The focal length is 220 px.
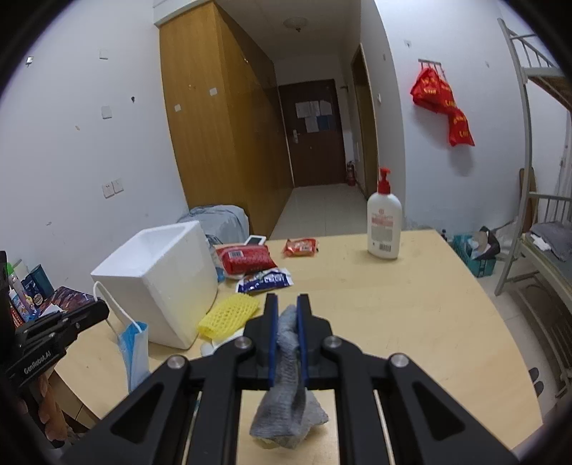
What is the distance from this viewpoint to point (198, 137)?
156.5 cm

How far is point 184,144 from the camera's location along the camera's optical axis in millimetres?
1608

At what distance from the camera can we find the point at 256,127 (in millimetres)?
2133

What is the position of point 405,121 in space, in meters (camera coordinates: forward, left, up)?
(1.190, -0.828, 0.848)

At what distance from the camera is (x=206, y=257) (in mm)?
408

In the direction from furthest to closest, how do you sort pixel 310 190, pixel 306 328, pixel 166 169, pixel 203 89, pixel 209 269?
1. pixel 310 190
2. pixel 166 169
3. pixel 203 89
4. pixel 209 269
5. pixel 306 328

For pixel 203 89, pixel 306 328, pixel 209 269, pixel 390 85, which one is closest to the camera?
pixel 306 328

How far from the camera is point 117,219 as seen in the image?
1093 millimetres

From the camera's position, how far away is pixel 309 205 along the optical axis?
3176 mm

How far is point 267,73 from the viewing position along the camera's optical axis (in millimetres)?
2636

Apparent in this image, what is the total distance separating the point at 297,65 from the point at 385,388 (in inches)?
176.74

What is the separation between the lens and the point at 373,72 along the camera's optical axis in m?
1.485

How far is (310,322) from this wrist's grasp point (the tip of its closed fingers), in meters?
0.037

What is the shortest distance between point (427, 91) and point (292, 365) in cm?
163.9

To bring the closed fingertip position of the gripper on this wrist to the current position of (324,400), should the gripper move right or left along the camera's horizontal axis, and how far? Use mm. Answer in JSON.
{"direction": "right", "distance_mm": 46}

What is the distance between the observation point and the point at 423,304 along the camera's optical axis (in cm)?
32.2

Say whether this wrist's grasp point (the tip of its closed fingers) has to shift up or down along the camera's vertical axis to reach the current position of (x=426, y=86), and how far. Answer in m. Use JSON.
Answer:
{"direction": "up", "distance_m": 1.082}

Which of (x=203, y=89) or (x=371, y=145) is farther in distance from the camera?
(x=371, y=145)

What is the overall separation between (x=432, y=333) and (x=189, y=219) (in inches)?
72.19

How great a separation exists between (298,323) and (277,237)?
2296 millimetres

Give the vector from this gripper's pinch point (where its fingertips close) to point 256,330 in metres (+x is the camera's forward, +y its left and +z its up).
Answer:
(-0.041, 0.014, -0.001)

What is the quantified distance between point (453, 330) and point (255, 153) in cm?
217.8

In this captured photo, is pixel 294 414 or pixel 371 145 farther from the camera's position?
pixel 371 145

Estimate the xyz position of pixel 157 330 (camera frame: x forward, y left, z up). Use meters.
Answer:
(0.300, 0.216, -0.146)

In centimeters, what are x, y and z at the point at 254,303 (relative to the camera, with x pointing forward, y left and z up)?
(37.8, 5.8, -10.6)

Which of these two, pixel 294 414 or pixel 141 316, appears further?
pixel 141 316

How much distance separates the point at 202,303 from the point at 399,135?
165.7 cm
